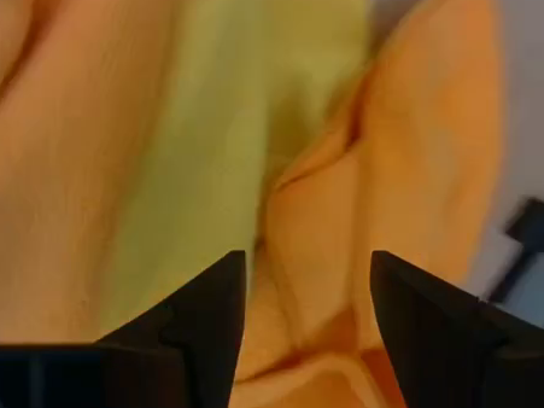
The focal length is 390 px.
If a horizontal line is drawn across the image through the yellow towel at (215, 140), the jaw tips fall below it.
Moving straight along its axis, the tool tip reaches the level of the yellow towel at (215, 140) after 3.0 centimeters.
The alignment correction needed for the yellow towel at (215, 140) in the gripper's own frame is 3.0 centimeters left and 3.1 centimeters up.
